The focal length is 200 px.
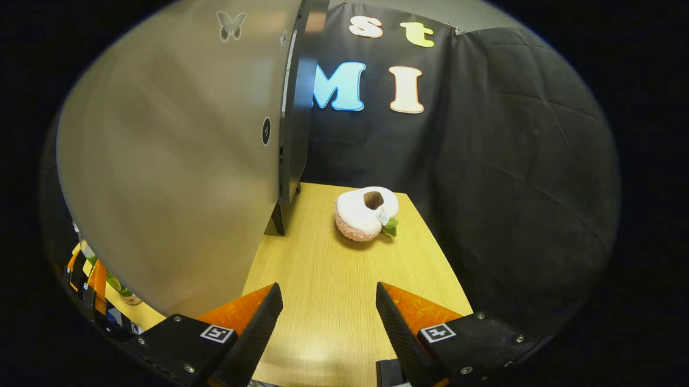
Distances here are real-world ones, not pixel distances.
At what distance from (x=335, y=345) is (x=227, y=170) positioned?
32.5 centimetres

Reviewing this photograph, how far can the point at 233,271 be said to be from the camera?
0.180 metres

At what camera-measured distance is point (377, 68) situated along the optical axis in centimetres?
69.7

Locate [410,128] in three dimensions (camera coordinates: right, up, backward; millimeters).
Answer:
(294, 325, -777)

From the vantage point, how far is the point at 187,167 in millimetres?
97

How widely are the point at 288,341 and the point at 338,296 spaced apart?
0.137 meters

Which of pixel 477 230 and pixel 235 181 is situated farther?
pixel 477 230

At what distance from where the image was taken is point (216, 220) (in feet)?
0.475

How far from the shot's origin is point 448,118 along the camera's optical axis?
0.756 metres

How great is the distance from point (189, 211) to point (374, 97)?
82.4 centimetres

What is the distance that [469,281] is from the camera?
1.916 feet

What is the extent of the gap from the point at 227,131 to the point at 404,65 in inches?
36.82

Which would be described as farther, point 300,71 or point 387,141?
point 387,141

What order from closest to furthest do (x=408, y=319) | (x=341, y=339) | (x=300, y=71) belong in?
(x=408, y=319), (x=341, y=339), (x=300, y=71)

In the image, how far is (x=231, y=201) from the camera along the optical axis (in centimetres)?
17.4

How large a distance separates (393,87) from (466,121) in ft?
1.191

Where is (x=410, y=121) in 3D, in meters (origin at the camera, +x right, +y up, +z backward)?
(0.298, 0.362, -0.767)

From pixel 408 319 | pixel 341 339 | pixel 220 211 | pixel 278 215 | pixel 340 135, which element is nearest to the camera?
pixel 408 319

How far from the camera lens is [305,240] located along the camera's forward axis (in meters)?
0.441

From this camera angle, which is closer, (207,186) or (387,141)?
(207,186)

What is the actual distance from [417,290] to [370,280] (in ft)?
0.357

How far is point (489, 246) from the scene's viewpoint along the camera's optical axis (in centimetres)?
54.1

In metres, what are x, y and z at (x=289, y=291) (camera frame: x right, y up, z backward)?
(-0.098, -0.208, -0.306)
